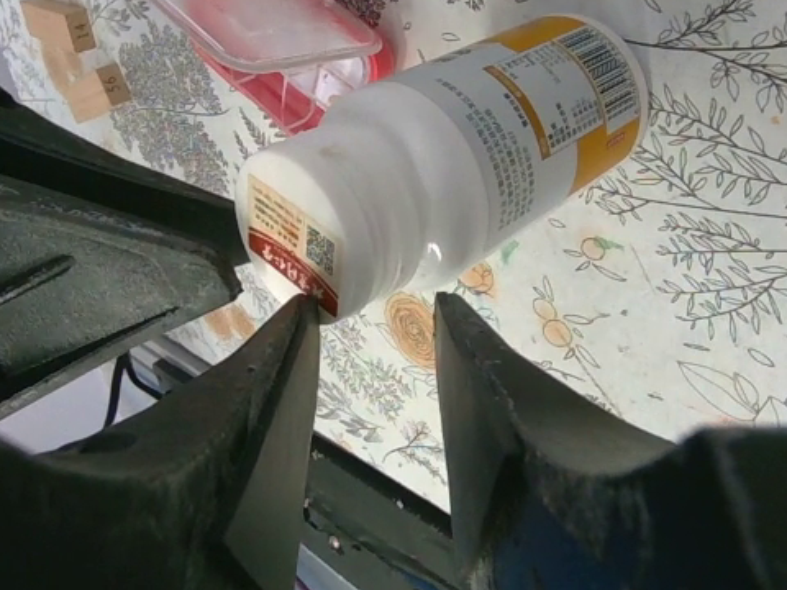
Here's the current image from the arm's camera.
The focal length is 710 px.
How far is the fingertip position from the bottle @ (448, 153)? Tell me briefly.
The gap between the jaw tips and the bottle @ (448, 153) is about 4 centimeters.
